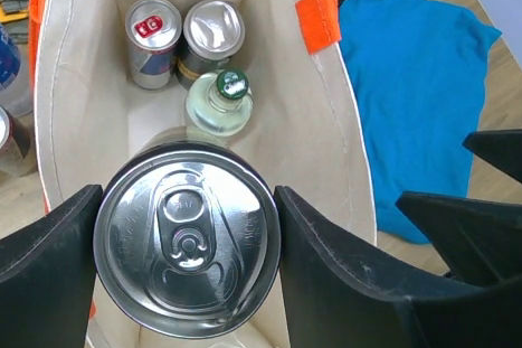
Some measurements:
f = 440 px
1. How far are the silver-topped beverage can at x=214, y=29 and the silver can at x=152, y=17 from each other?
0.058 meters
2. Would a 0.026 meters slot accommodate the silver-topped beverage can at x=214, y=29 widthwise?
No
